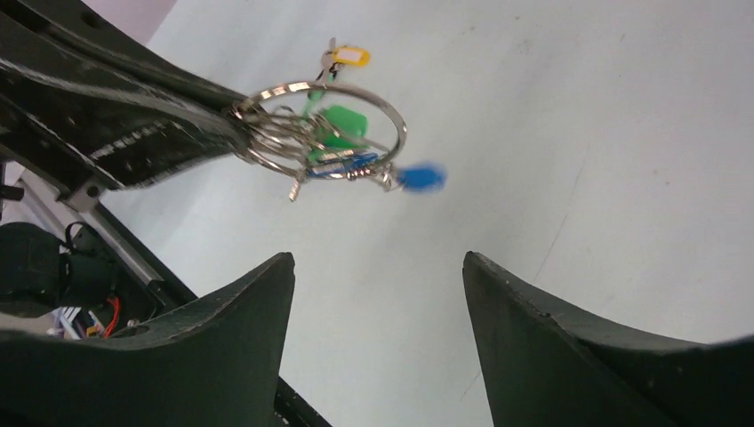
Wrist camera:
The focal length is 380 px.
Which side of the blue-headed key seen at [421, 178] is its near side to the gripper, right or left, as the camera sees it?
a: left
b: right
a
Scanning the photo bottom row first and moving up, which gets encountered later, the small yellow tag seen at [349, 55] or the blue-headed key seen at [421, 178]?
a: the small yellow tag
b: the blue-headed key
a
